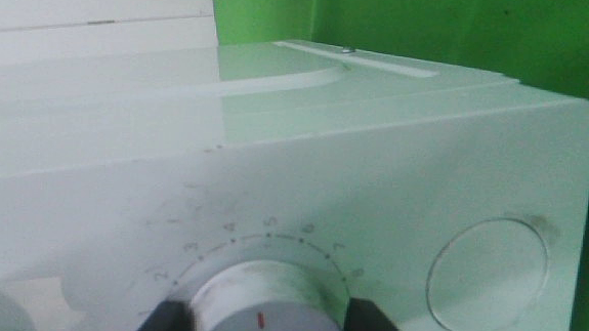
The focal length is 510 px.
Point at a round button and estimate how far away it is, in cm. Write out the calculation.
Location: (488, 276)
Opposite edges: (440, 324), (534, 230)
Apparent size = √((534 − 440)² + (324 − 230)²) = 133 px
True size ≈ 3.2 cm
Distance from the camera = focal length × true size / apparent size = 510 × 3.2 / 133 = 12.3 cm
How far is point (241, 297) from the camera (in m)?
0.105
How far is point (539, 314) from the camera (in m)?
0.134
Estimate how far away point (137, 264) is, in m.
0.112
